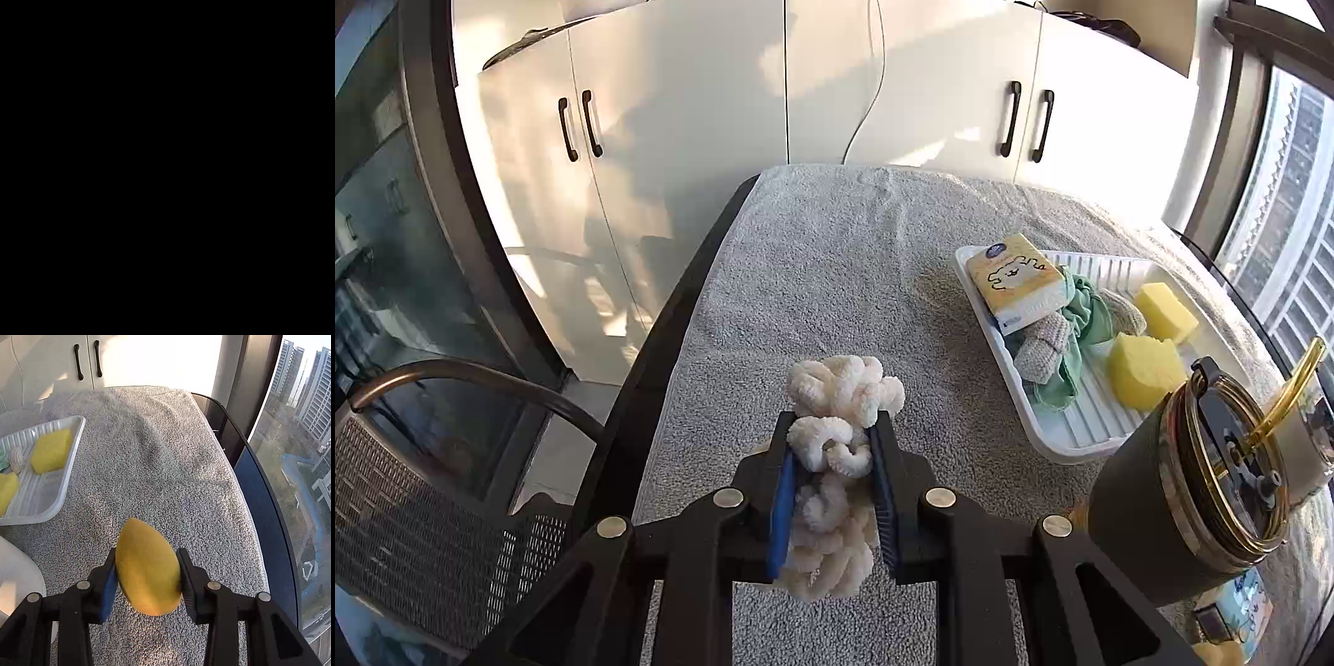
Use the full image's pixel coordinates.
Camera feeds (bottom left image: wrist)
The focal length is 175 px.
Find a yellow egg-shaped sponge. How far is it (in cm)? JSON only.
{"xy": [149, 568], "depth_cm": 8.9}
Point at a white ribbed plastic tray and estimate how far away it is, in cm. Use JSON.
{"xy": [45, 499], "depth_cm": 18.7}
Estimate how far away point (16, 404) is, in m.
0.429
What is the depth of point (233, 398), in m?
0.423
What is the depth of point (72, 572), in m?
0.146
